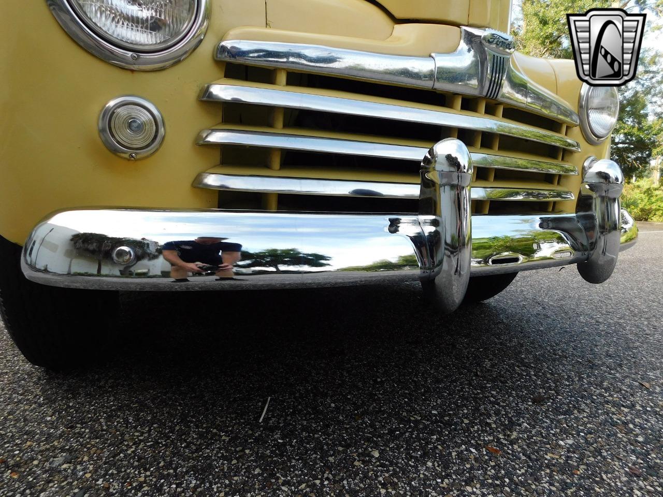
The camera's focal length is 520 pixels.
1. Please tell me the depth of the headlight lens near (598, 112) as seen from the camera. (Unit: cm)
157.7 cm.
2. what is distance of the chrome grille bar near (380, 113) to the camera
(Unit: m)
1.163 m.
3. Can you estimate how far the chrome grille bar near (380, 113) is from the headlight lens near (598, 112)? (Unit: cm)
81.4 cm.
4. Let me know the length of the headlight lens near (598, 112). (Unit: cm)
17.4 cm.
